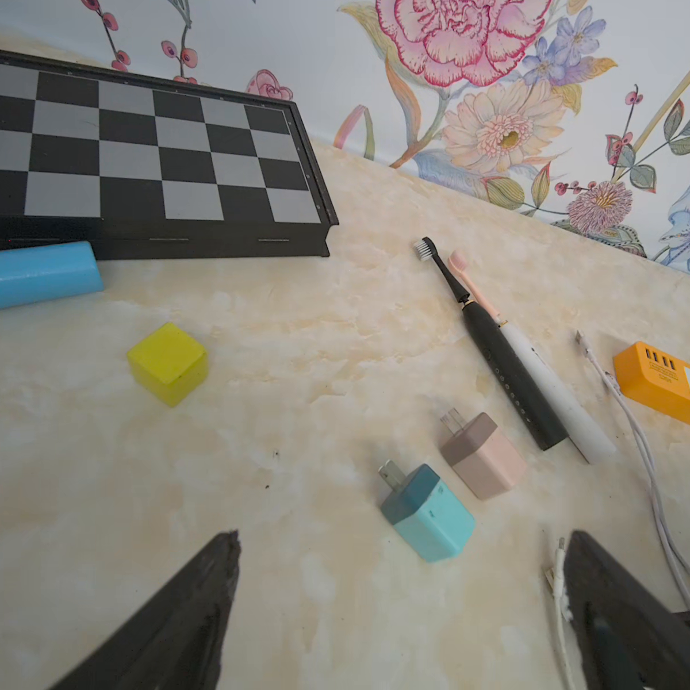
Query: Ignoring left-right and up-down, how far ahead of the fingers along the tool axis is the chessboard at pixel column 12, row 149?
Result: Measured along the approach axis, the fingertips are short of the chessboard by 8.0 inches.
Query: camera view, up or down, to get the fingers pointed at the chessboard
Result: In the wrist camera image, pointing straight at the chessboard requires the gripper to move up.
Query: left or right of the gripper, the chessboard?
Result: To line up with the chessboard, the gripper must shift left.
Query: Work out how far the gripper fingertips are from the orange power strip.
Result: Right now, the orange power strip is 15.3 inches from the gripper tips.
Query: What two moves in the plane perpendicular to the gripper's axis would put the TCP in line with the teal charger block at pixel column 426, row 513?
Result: The alignment correction needed for the teal charger block at pixel column 426, row 513 in gripper coordinates is 0.5 inches right and 3.6 inches down.
